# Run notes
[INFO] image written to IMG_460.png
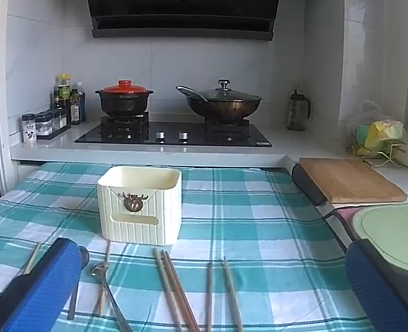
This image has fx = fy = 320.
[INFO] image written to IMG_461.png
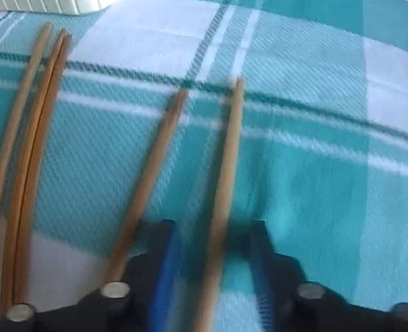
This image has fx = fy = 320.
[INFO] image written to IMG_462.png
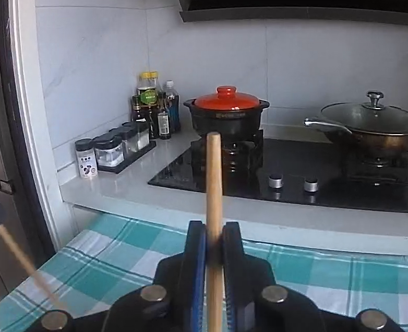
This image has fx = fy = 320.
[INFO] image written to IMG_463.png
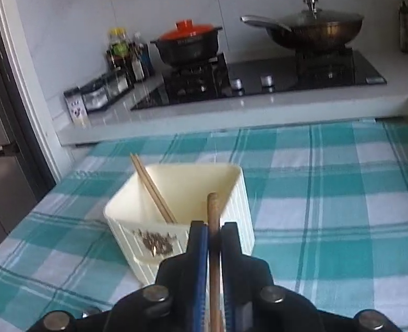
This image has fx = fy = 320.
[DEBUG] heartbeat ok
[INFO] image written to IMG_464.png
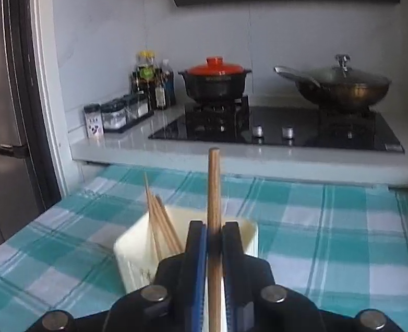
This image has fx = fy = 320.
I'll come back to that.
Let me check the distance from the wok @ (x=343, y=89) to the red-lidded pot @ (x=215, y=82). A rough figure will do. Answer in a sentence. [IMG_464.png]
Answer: The red-lidded pot @ (x=215, y=82) lies at a distance from the wok @ (x=343, y=89) of about 0.4 m.
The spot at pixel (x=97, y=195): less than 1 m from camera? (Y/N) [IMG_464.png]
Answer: Y
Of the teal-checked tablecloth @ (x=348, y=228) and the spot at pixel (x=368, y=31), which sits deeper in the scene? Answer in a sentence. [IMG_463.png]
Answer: Between the teal-checked tablecloth @ (x=348, y=228) and the spot at pixel (x=368, y=31), the greater distance from the camera belongs to the spot at pixel (x=368, y=31).
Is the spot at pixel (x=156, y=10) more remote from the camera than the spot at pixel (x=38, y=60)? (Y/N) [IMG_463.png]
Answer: Y
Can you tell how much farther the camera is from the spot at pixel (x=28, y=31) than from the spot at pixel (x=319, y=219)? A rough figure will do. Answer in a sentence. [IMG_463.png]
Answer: The extra depth of the spot at pixel (x=28, y=31) over the spot at pixel (x=319, y=219) is 0.4 m.
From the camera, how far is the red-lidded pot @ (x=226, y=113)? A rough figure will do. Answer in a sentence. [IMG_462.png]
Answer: Relative to the camera, the red-lidded pot @ (x=226, y=113) sits at a depth of 0.9 m.
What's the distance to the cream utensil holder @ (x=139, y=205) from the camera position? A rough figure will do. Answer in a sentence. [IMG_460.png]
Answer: The range from the camera to the cream utensil holder @ (x=139, y=205) is 0.6 m.
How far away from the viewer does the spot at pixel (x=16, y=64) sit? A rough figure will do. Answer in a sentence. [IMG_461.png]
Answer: The range from the camera to the spot at pixel (x=16, y=64) is 0.2 m.
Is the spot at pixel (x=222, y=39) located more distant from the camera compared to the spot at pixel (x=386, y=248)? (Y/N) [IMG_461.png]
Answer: Y
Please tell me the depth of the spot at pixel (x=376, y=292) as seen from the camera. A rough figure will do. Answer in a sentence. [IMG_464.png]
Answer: The picture puts the spot at pixel (x=376, y=292) at a depth of 0.4 m.
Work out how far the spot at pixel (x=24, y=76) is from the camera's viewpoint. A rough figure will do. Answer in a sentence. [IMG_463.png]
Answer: Relative to the camera, the spot at pixel (x=24, y=76) sits at a depth of 0.8 m.
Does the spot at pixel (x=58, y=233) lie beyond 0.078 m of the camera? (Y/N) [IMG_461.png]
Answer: Y
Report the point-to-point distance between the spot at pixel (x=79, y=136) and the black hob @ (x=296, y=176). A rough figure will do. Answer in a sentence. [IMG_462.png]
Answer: The estimated distance from the black hob @ (x=296, y=176) to the spot at pixel (x=79, y=136) is 0.6 m.
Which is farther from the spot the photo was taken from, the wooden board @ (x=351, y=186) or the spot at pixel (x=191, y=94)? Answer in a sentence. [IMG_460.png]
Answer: Measured from the camera, the farther of the wooden board @ (x=351, y=186) and the spot at pixel (x=191, y=94) is the spot at pixel (x=191, y=94).
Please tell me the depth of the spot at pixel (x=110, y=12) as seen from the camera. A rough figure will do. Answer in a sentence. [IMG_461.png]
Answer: The spot at pixel (x=110, y=12) is at a depth of 0.2 m.
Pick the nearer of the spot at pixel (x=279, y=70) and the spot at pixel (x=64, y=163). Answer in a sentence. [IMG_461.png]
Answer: In the depth comparison of the spot at pixel (x=279, y=70) and the spot at pixel (x=64, y=163), the closer one is the spot at pixel (x=64, y=163).
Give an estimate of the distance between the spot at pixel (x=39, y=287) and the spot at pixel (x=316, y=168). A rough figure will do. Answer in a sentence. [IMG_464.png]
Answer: As the crow flies, the spot at pixel (x=39, y=287) to the spot at pixel (x=316, y=168) is 0.6 m.
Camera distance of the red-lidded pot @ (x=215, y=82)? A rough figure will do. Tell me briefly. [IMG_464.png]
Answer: The red-lidded pot @ (x=215, y=82) is at a depth of 1.0 m.
